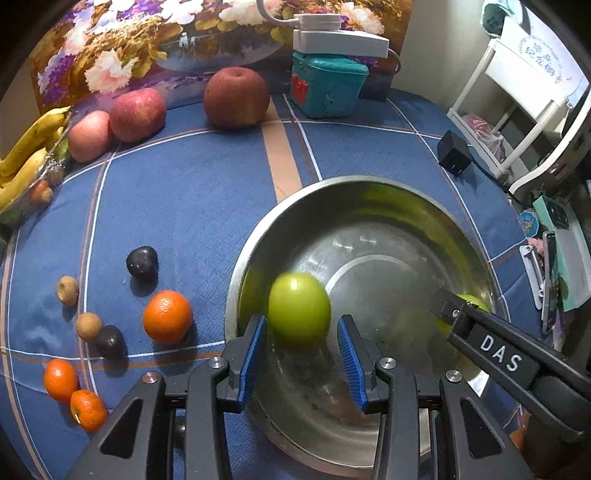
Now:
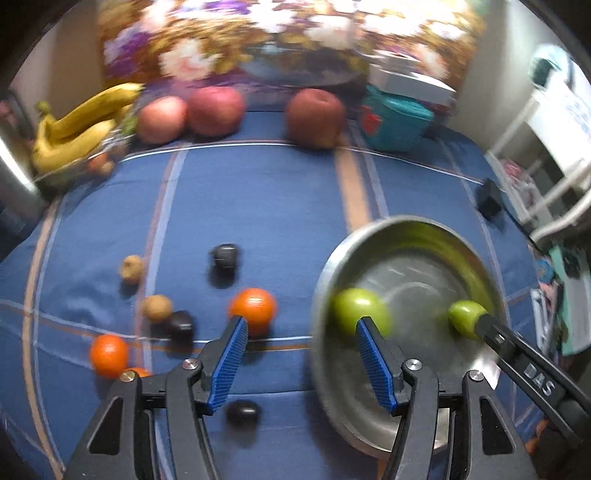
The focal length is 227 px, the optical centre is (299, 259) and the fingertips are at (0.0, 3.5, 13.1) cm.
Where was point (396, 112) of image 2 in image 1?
[322, 71]
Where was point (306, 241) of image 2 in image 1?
[230, 229]
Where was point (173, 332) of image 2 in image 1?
[104, 349]
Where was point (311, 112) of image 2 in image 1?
[226, 89]
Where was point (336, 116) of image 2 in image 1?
[255, 89]
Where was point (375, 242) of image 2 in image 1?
[306, 213]
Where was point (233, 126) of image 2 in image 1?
[154, 125]
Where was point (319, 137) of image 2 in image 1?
[239, 114]
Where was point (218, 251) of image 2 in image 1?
[133, 257]
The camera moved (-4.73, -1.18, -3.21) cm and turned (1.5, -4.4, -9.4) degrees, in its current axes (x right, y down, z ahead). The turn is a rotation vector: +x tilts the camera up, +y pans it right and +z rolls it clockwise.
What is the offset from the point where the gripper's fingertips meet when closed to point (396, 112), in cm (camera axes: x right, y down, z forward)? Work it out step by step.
Same point in image 1: (322, 71)
Lens distortion: too large to triangulate
Estimated depth ≈ 22.2 cm
Right of the camera ≈ 12.3 cm
Down from the camera ≈ -18.5 cm
Offset = (right, down, depth) − fingertips = (12.3, -18.5, 22.2) − (0.0, 3.5, 13.1) = (12.3, -22.0, 9.1) cm
Would closing now pinch that exact spot? no
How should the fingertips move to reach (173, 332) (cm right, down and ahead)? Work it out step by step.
Same point in image 1: (104, 349)
Lens distortion: too large to triangulate
Estimated depth ≈ 15.4 cm
Right of the camera ≈ -10.0 cm
Down from the camera ≈ 5.8 cm
Offset = (right, down, depth) − fingertips = (-10.0, 5.8, 15.4) − (0.0, 3.5, 13.1) = (-10.0, 2.3, 2.3) cm
Would closing now pinch that exact spot? no
